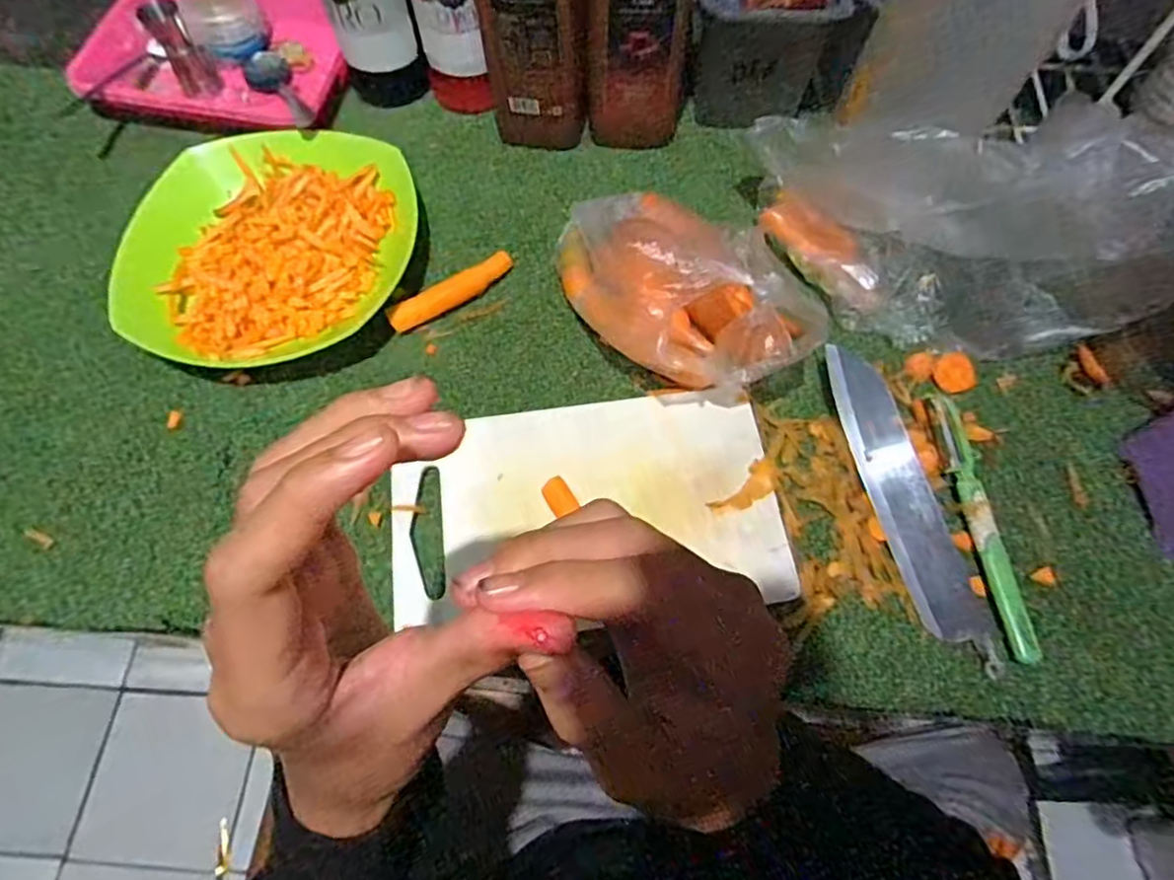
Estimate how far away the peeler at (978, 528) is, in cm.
39.9
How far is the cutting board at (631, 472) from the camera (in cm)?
40.2
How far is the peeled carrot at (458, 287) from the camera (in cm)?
47.5
